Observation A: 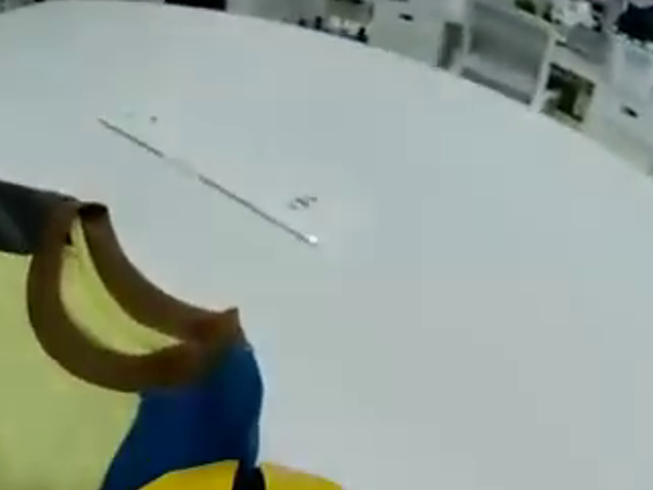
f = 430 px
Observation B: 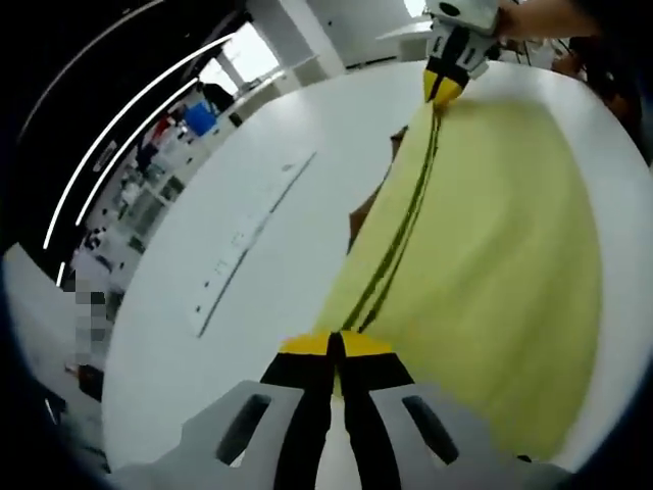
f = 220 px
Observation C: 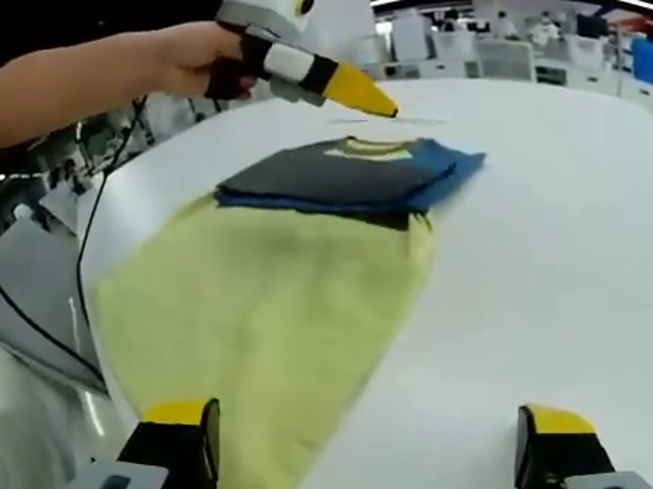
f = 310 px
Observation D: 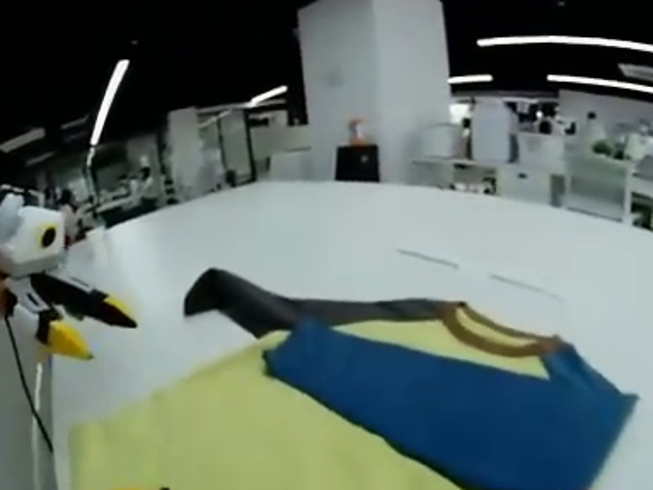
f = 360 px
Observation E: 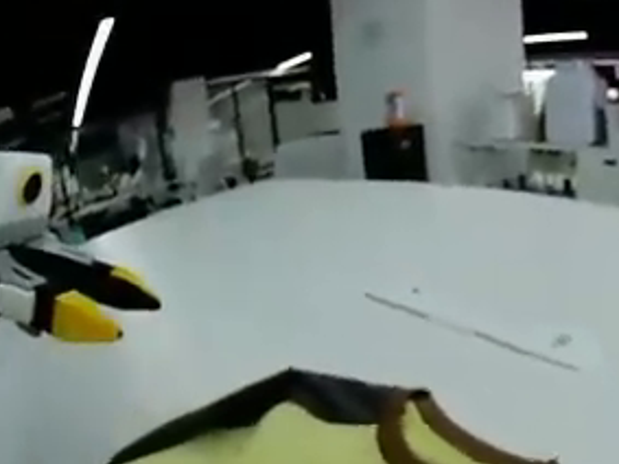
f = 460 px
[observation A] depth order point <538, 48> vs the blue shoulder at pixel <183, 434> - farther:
point <538, 48>
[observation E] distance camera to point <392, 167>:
2816 millimetres
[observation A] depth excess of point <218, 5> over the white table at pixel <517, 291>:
2046 millimetres
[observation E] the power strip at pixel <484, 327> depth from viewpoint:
413 millimetres
